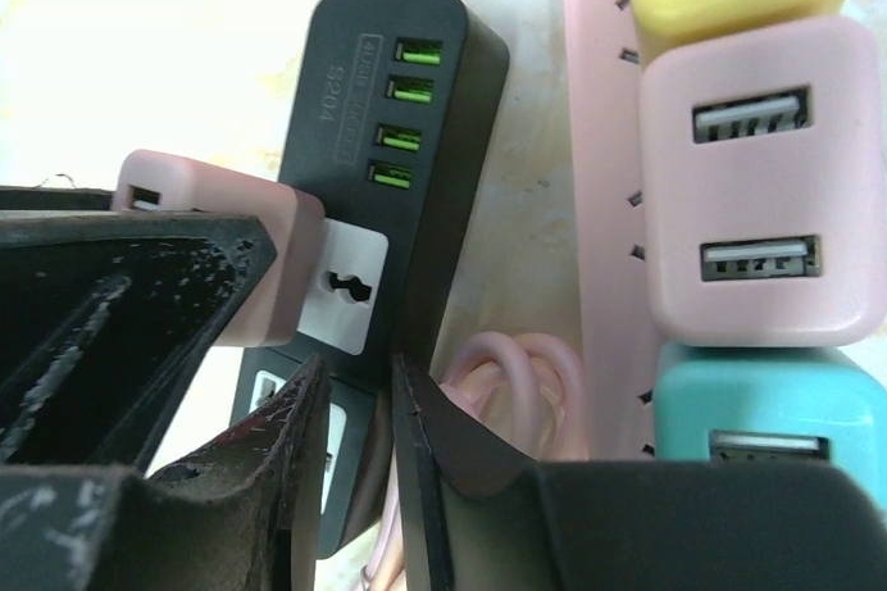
If the plug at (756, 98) were nudged slightly leftward in the image, would it get farther sideways from the black power strip at (403, 74)?
=> no
Would the black power strip at (403, 74) need a longer hook than the plug to pull it in to the camera?
=> yes
Tracing a straight line with your finger from the black power strip at (403, 74) toward the plug, do you move right or left?
=> right
If the gripper moves right in the camera's view, relative to the pink power strip at (621, 337) is it heading toward it or away from it?
=> toward it
Suppose scene points in front of the lens get negative z values. Which object's z is the minimum of the two, the plug or the black power strip at (403, 74)?
=> the black power strip
